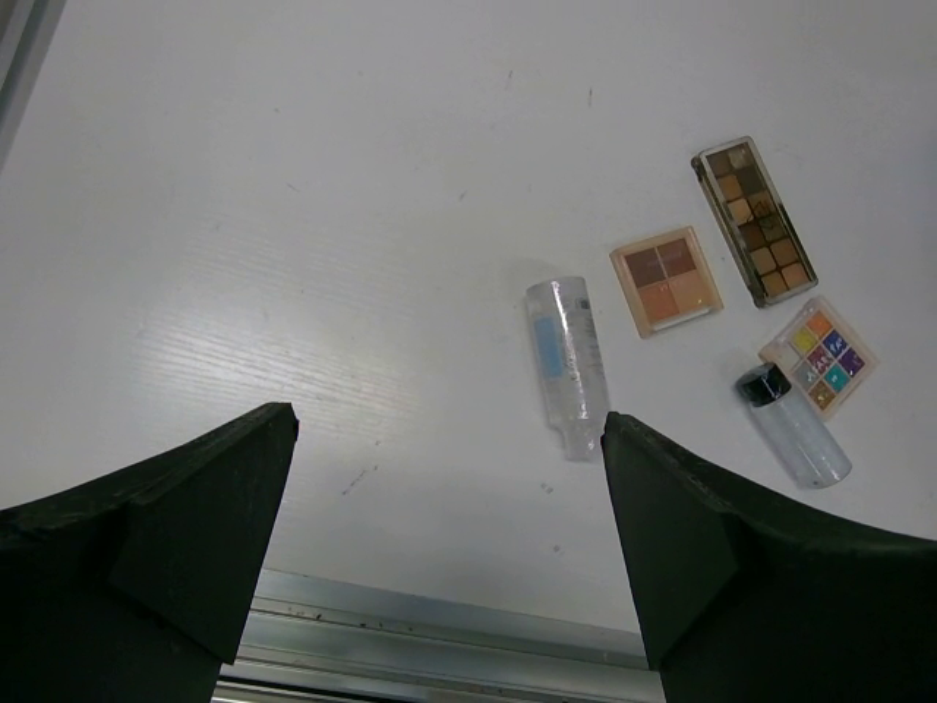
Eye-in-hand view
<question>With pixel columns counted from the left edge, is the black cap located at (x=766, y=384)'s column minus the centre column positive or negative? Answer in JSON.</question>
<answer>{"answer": "positive"}</answer>
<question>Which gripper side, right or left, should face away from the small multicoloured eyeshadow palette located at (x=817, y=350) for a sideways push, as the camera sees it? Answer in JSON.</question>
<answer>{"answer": "left"}</answer>
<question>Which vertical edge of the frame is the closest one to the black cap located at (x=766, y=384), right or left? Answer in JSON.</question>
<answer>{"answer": "right"}</answer>
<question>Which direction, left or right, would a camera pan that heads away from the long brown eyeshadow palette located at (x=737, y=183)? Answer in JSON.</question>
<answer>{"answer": "left"}</answer>
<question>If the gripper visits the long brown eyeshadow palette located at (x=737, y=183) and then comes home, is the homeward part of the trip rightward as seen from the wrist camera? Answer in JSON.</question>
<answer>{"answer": "no"}</answer>
